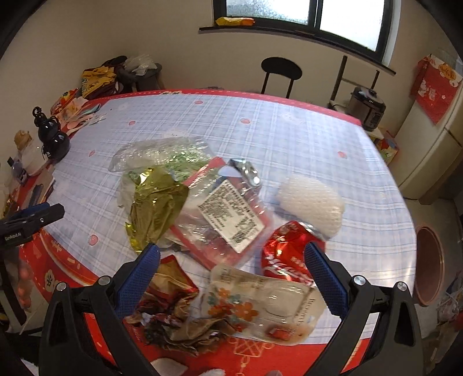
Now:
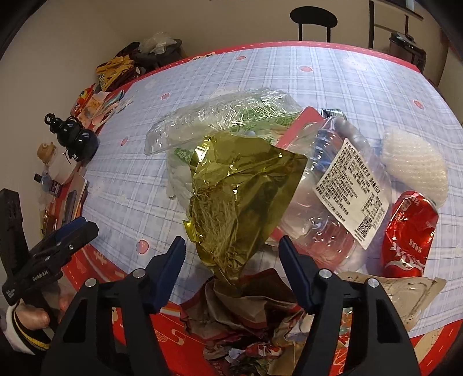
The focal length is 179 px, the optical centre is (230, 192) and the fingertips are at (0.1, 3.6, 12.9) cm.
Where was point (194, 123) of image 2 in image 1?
[143, 157]
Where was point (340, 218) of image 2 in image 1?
[218, 228]
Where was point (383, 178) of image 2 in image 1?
[263, 208]
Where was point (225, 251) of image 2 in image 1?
[145, 240]
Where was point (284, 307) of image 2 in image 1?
[181, 286]
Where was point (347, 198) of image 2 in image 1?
[223, 216]
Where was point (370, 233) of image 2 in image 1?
[243, 243]
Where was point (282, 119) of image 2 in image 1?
[200, 163]
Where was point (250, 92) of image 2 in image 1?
[185, 140]
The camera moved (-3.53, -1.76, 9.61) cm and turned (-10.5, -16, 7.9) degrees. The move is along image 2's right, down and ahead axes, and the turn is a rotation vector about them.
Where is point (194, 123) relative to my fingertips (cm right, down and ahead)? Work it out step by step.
In image 1: (143, 157)
Lens distortion: too large to triangulate
Depth ≈ 17.8 cm
Right of the camera ≈ -3.9 cm
Down from the camera ≈ -7.4 cm
Offset = (right, down, depth) - fingertips = (-3.9, -7.4, 17.8) - (0.1, 3.6, 12.9) = (-4.0, -11.0, 4.9) cm
Between the fingers? no
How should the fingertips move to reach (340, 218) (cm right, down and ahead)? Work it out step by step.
In image 1: (218, 228)
Lens distortion: too large to triangulate
Depth ≈ 11.5 cm
Right of the camera ≈ 8.3 cm
Down from the camera ≈ 2.0 cm
Offset = (right, down, depth) - fingertips = (8.3, 2.0, 11.5) - (0.1, 3.6, 12.9) = (8.2, -1.6, -1.4) cm
Between the fingers? no
